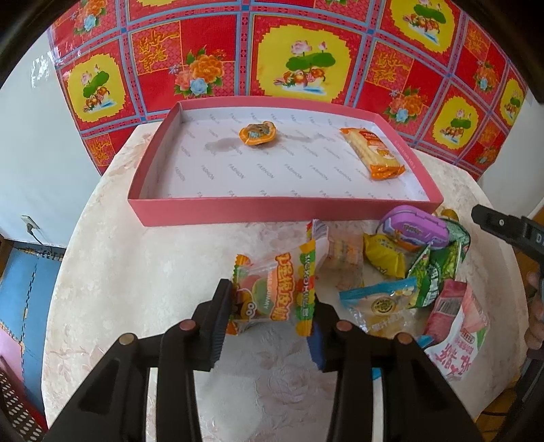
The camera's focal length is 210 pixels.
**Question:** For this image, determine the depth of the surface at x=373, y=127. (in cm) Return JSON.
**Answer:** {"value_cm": 25.0}

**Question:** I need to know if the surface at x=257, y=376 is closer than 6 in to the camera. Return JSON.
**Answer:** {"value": true}

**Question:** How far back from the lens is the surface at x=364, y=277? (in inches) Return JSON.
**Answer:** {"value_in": 5.4}

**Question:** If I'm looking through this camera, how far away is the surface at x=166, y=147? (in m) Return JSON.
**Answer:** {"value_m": 0.189}

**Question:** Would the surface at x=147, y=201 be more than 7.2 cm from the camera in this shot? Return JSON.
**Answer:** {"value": true}

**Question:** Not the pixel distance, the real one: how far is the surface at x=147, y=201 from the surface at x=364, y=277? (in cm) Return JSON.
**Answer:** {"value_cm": 16.1}

